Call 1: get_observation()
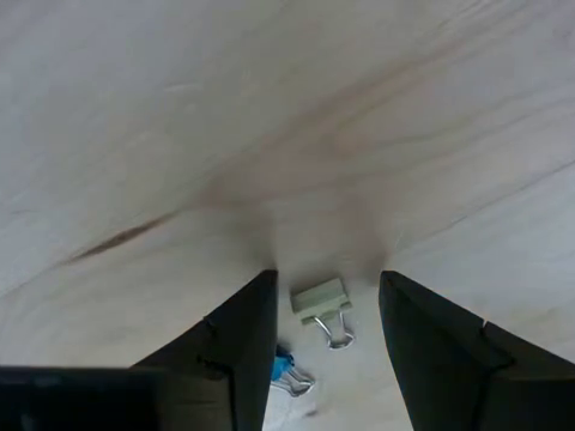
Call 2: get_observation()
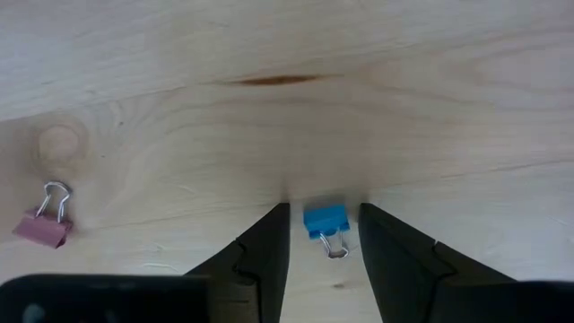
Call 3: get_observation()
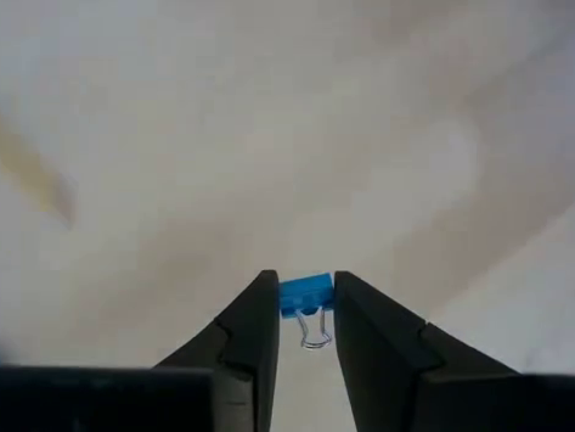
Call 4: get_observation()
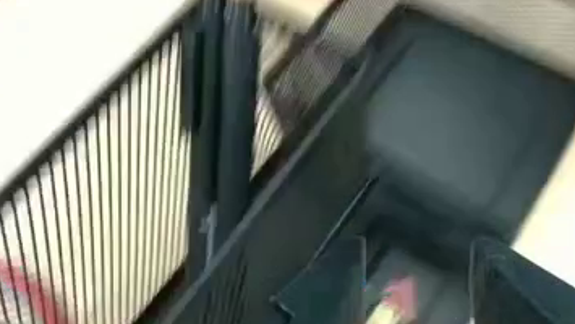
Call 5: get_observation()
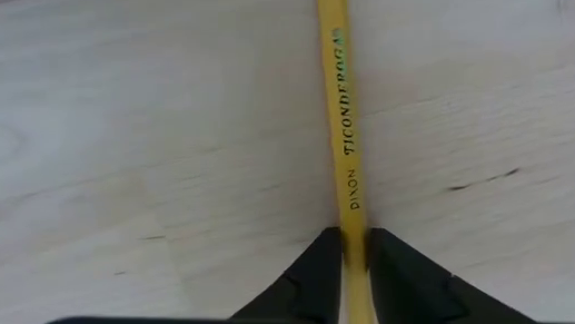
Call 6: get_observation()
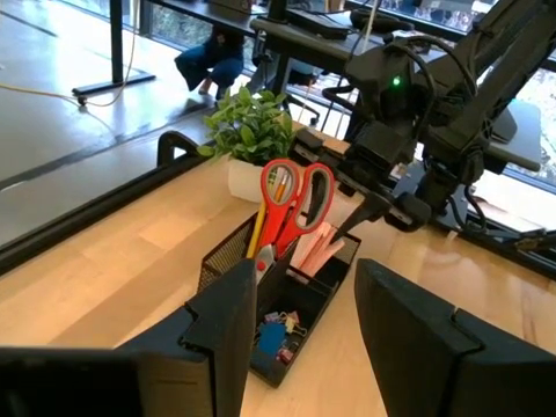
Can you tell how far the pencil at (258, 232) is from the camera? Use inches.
~15 inches
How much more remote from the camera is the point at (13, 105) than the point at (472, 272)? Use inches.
~73 inches
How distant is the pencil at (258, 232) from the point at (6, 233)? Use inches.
~64 inches
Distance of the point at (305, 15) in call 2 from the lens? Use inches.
~3 inches
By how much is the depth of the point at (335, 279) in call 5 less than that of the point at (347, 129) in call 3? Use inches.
6 inches
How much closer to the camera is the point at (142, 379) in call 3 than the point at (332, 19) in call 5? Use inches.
2 inches
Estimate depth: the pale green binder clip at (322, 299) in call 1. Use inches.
~4 inches
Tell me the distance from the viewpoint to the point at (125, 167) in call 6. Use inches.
~86 inches
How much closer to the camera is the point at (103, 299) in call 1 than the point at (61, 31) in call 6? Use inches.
143 inches
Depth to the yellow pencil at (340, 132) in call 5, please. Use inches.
~4 inches
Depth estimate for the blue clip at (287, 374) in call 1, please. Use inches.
~5 inches
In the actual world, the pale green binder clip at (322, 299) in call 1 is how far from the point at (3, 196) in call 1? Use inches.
~3 inches
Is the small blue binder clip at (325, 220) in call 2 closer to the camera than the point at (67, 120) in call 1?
no
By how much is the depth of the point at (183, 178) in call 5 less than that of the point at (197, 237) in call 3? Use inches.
4 inches
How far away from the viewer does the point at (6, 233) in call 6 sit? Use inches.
~61 inches
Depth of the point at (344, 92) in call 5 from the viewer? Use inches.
~3 inches
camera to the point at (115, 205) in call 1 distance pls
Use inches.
~4 inches
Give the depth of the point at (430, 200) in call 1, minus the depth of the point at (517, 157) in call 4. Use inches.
-4 inches
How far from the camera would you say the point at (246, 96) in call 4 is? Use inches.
~6 inches
